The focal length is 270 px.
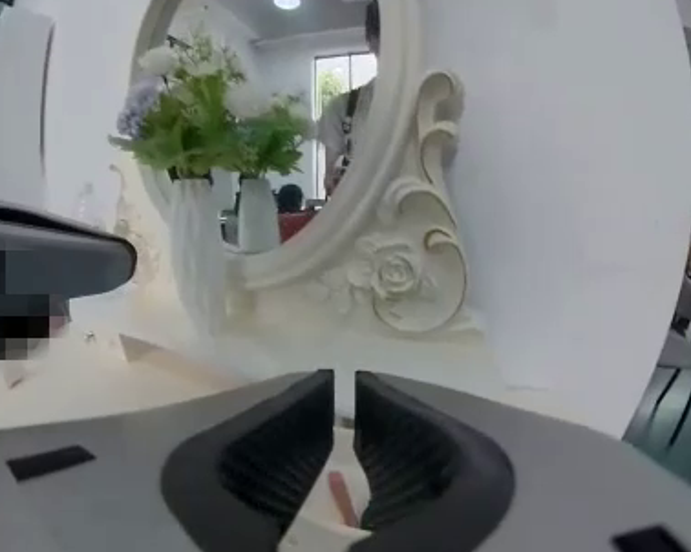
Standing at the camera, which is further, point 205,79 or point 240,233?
point 240,233

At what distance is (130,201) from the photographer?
442mm

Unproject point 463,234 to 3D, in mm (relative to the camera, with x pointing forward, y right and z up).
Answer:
(308, 139, 46)

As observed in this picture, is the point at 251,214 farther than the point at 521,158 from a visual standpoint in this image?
Yes

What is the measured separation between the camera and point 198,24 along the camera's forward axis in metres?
0.21

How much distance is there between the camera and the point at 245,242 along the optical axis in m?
0.46

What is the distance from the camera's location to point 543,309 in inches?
12.31

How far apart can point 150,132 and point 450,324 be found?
441 mm

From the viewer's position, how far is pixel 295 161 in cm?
39.7

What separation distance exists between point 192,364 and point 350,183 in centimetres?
40.0

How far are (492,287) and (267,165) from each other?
37.6 cm

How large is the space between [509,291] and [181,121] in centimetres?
43.9

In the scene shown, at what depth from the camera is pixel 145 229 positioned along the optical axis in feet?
1.49

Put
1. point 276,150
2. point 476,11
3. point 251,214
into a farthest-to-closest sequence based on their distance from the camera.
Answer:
1. point 251,214
2. point 276,150
3. point 476,11

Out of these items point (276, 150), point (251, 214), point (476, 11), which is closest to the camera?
point (476, 11)

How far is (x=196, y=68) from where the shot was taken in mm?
215

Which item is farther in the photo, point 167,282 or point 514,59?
point 167,282

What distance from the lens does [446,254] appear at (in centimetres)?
30.7

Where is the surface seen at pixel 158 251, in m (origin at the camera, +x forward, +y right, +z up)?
(0.460, -0.350, 0.038)

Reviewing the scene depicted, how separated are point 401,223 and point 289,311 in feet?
0.68

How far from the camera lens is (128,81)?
354 millimetres

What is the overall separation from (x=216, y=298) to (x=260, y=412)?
0.32 m

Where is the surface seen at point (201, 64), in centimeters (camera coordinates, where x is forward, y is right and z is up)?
(21.5, -15.1, 21.2)
